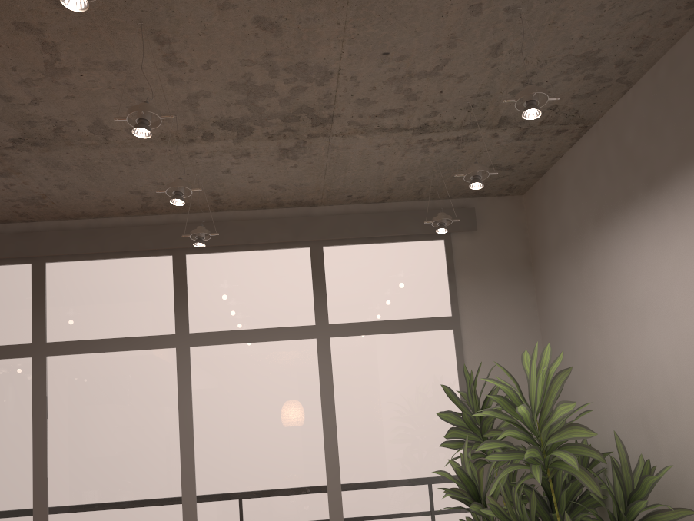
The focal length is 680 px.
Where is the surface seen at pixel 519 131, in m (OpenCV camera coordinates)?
(1.02, -0.76, 4.13)

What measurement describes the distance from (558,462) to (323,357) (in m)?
2.04

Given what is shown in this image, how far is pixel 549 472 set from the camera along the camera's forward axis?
3.34m

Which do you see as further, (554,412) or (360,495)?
(360,495)

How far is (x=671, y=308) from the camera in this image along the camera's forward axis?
11.1 ft

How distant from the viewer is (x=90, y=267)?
194 inches

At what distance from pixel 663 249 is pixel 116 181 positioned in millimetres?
3214

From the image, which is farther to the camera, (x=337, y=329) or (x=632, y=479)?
(x=337, y=329)

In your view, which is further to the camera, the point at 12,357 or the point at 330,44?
the point at 12,357

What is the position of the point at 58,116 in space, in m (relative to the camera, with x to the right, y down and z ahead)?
(-1.46, -0.72, 3.44)

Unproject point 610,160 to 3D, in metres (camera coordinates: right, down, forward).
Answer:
(1.49, -0.56, 3.95)

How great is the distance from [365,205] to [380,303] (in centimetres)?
77

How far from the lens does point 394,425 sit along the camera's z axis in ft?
15.9

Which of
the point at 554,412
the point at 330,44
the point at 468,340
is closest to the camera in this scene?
the point at 330,44

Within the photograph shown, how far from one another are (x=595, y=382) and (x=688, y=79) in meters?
1.87

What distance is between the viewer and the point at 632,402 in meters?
3.78

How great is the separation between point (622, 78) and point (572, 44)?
1.77 ft

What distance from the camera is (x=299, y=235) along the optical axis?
507cm

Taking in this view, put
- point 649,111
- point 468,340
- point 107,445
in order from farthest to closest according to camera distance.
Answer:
1. point 468,340
2. point 107,445
3. point 649,111

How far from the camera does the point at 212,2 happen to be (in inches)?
105

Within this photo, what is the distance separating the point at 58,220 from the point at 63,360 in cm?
105

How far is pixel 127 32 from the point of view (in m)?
2.81

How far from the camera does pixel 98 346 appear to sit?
479 cm
